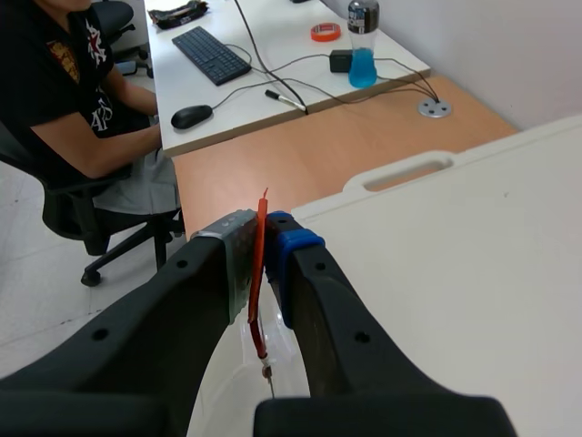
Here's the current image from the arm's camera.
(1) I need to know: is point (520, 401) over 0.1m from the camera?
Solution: Yep.
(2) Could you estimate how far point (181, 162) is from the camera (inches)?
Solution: 31.5in.
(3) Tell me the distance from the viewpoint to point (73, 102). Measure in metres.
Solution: Roughly 0.789m from the viewpoint.
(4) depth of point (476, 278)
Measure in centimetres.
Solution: Depth: 29.8cm.
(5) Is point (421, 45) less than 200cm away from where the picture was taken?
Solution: Yep.
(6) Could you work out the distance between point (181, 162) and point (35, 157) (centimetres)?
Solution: Looks like 36.4cm.
